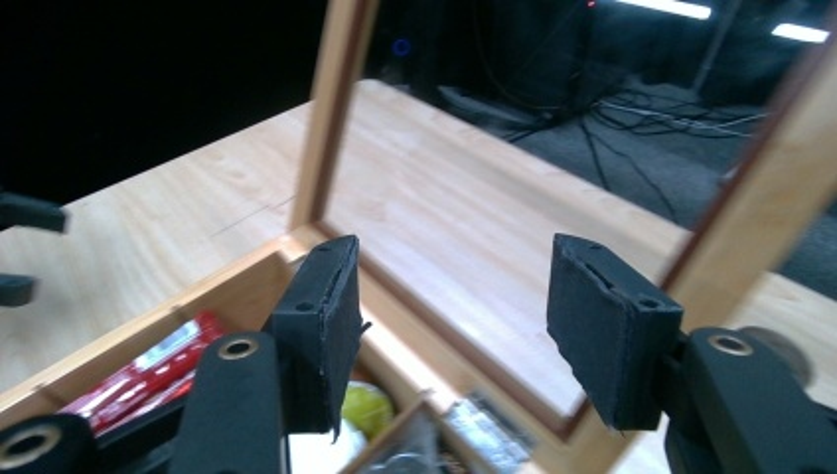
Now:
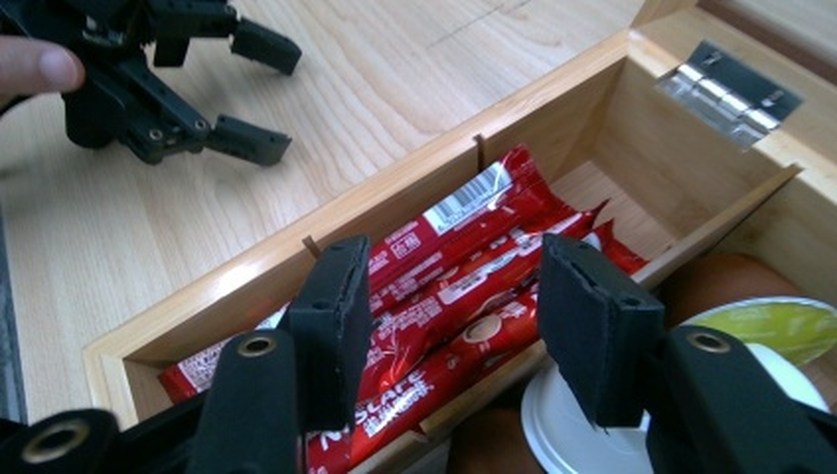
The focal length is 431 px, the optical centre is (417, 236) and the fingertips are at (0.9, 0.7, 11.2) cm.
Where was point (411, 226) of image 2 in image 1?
[125, 367]
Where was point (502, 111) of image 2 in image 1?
[194, 289]
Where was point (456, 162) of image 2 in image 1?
[159, 324]
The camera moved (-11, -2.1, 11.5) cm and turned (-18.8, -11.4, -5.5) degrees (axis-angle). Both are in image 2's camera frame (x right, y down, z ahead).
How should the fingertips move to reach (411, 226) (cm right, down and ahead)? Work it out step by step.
In image 1: (125, 367)
Lens distortion: small
Without the rotation = (125, 367) rotated by (18.8, 11.4, 5.5) degrees = (240, 195)
Parallax in x = 240 − 411 = -171 px
Pixels from centre = 240 − 417 = -177 px
Depth = (focal length × move right − pixels from centre × move ahead) ÷ parallax = (431 × (-11) − (-177) × 11.5) ÷ (-171) = (-4741 − (-2035.5)) ÷ (-171) = -2705.5 ÷ (-171) = 15.8 cm
Right of the camera = (x − centre x) × depth ÷ focal length = (411 − 417) × 15.8 ÷ 431 = -0.2 cm
Down from the camera = (y − centre y) × depth ÷ focal length = (226 − 236) × 15.8 ÷ 431 = -0.4 cm
From the fingertips = (right, down, depth) − fingertips = (-0.2, -0.4, 15.8) − (0.9, 0.7, 11.2) = (-1.1, -1.1, 4.6) cm
Between the fingers? no
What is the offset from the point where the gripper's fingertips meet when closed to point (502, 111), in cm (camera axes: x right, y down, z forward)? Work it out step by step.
In image 1: (194, 289)
Lens distortion: small
Without the rotation = (194, 289) rotated by (18.8, 11.4, 5.5) degrees = (294, 131)
Parallax in x = 294 − 502 = -208 px
Pixels from centre = 294 − 417 = -123 px
Depth = (focal length × move right − pixels from centre × move ahead) ÷ parallax = (431 × (-11) − (-123) × 11.5) ÷ (-208) = (-4741 − (-1414.5)) ÷ (-208) = -3326.5 ÷ (-208) = 16.0 cm
Right of the camera = (x − centre x) × depth ÷ focal length = (502 − 417) × 16.0 ÷ 431 = 3.2 cm
Down from the camera = (y − centre y) × depth ÷ focal length = (111 − 236) × 16.0 ÷ 431 = -4.6 cm
From the fingertips = (right, down, depth) − fingertips = (3.2, -4.6, 16.0) − (0.9, 0.7, 11.2) = (2.3, -5.3, 4.8) cm
Between the fingers? no
